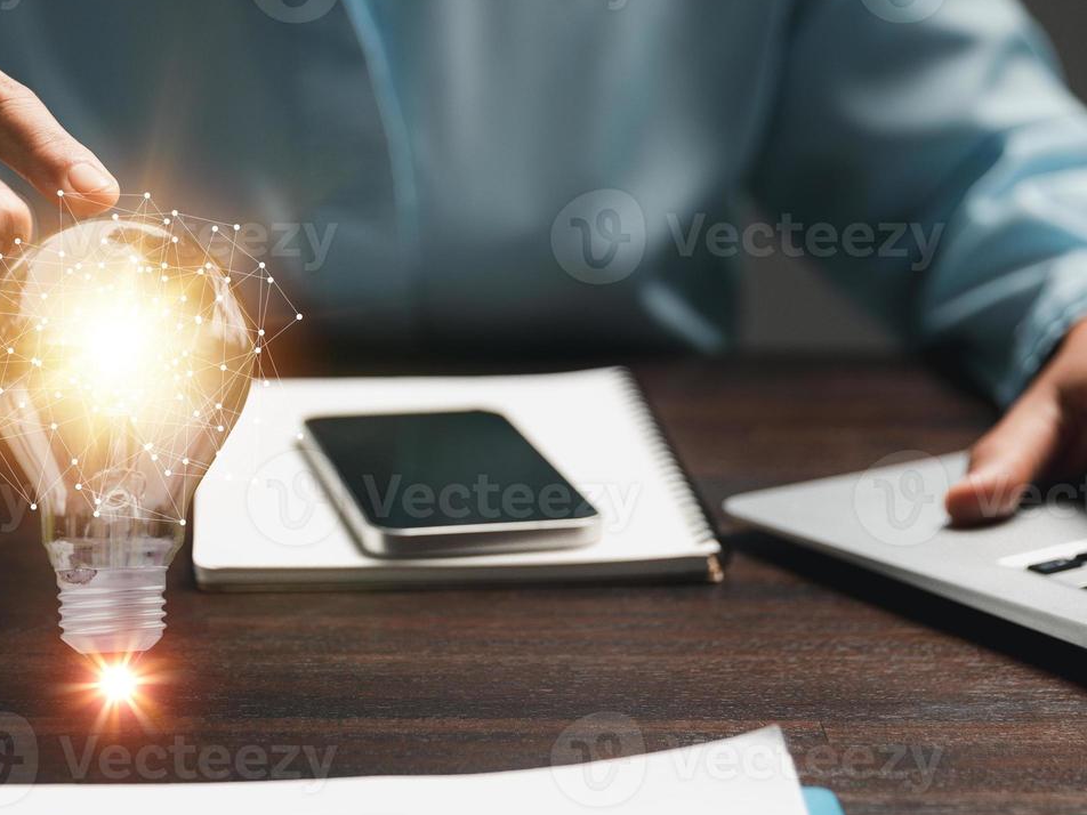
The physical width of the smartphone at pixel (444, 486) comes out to 5.6 cm.
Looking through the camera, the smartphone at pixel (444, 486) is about 79.5 cm away.
